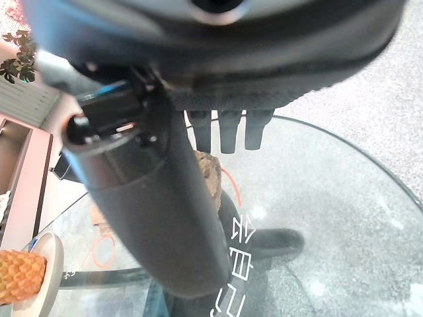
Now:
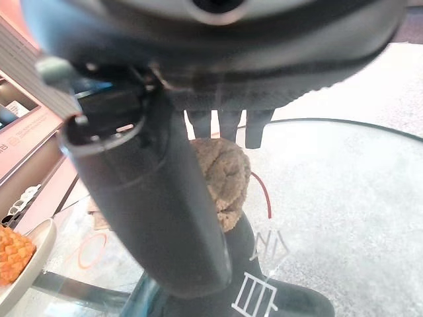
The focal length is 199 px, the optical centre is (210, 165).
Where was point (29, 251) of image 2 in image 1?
[41, 263]
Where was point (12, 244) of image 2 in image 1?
[23, 263]
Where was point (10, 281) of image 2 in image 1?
[35, 292]
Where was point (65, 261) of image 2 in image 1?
[82, 263]
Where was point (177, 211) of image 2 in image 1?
on the gripper
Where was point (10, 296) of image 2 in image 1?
[44, 304]
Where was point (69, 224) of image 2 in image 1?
[70, 231]
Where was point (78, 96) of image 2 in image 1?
on the gripper
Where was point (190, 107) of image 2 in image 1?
on the gripper
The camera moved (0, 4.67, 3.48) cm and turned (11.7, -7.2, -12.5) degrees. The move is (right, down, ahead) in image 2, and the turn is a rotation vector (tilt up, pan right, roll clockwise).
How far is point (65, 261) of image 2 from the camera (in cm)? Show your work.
In image 1: (82, 263)
Lens distortion: small
Without the rotation = (82, 263) rotated by (-11.7, 7.2, 12.5) degrees = (80, 279)
Disparity in y = 279 − 261 = 18 px
Pixels from centre = 279 − 165 = 114 px
Depth = (focal length × move down − pixels from centre × move ahead) / disparity = (199 × 4.67 − 114 × 3.48) / 18 = (929.33 − 396.72) / 18 = 532.61 / 18 = 29.6 cm
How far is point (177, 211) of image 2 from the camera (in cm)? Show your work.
In image 1: it moves with the camera, so can't triangulate
Depth ≈ 6.9 cm
